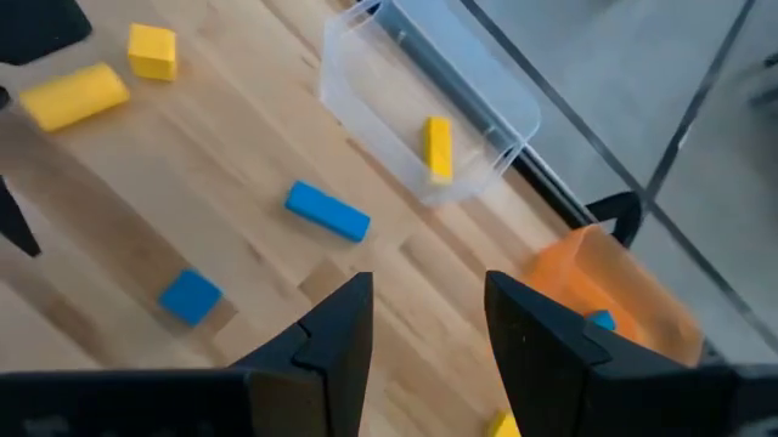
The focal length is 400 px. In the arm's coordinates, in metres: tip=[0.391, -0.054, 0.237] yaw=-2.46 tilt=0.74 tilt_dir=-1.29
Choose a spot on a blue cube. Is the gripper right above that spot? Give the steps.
Blue cube: pixel (190, 296)
Spot straight below the gripper: (310, 325)
Gap right in the picture ≈ -0.091 m
Gap up in the picture ≈ 0.017 m
Picture right, in the arm's axes = (cos(yaw), sin(yaw)) = (cos(-2.46), sin(-2.46)) = (-0.777, -0.630)
Picture up, in the arm's axes = (-sin(yaw), cos(yaw)) = (0.630, -0.777)
Move = gap right · picture right + gap up · picture up = -0.091 · (-0.777, -0.630) + 0.017 · (0.630, -0.777) = (0.081, 0.044) m
Target = tip + move = (0.391, -0.054) + (0.081, 0.044) = (0.472, -0.010) m
Distance to move = √(0.081² + 0.044²) = 0.092 m
Lined up (within 0.02 m)? 0.092 ≥ 0.02, so no
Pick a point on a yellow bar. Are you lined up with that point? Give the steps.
Yellow bar: pixel (79, 95)
Spot straight below the gripper: (310, 325)
Gap right in the picture ≈ -0.186 m
Gap up in the picture ≈ 0.161 m
Picture right, in the arm's axes = (cos(yaw), sin(yaw)) = (cos(-2.46), sin(-2.46)) = (-0.777, -0.630)
Picture up, in the arm's axes = (-sin(yaw), cos(yaw)) = (0.630, -0.777)
Move = gap right · picture right + gap up · picture up = -0.186 · (-0.777, -0.630) + 0.161 · (0.630, -0.777) = (0.246, -0.008) m
Target = tip + move = (0.391, -0.054) + (0.246, -0.008) = (0.637, -0.062) m
Distance to move = √(0.246² + (-0.008)²) = 0.246 m
Lined up (within 0.02 m)? 0.246 ≥ 0.02, so no
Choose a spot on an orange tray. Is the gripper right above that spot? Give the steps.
Orange tray: pixel (587, 273)
Spot straight below the gripper: (310, 325)
Gap right in the picture ≈ 0.323 m
Gap up in the picture ≈ 0.065 m
Picture right, in the arm's axes = (cos(yaw), sin(yaw)) = (cos(-2.46), sin(-2.46)) = (-0.777, -0.630)
Picture up, in the arm's axes = (-sin(yaw), cos(yaw)) = (0.630, -0.777)
Move = gap right · picture right + gap up · picture up = 0.323 · (-0.777, -0.630) + 0.065 · (0.630, -0.777) = (-0.210, -0.254) m
Target = tip + move = (0.391, -0.054) + (-0.210, -0.254) = (0.181, -0.308) m
Distance to move = √((-0.210)² + (-0.254)²) = 0.330 m
Lined up (within 0.02 m)? 0.330 ≥ 0.02, so no
